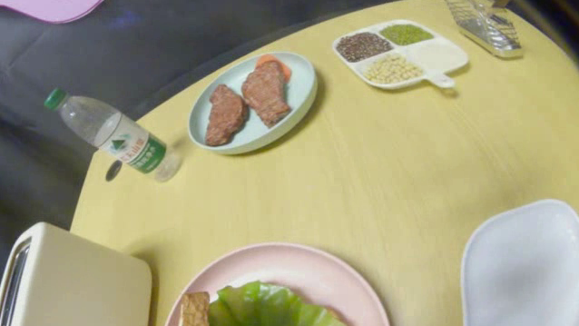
Which is the far one, the pale blue plate or the surface at (82, 293)?
the pale blue plate

does the camera sit more than 20 in from the surface at (328, 181)
Write 1 for yes and 0 for no.
0

Find the pink plate. Give the pixel, then the depth in inches.
(334, 276), 8.5 in

what depth is the surface at (273, 136) at
Measure in inches.
14.0 in

What distance is the yellow tabletop at pixel (407, 167) from the camera at? Measure in inches.
10.9 in

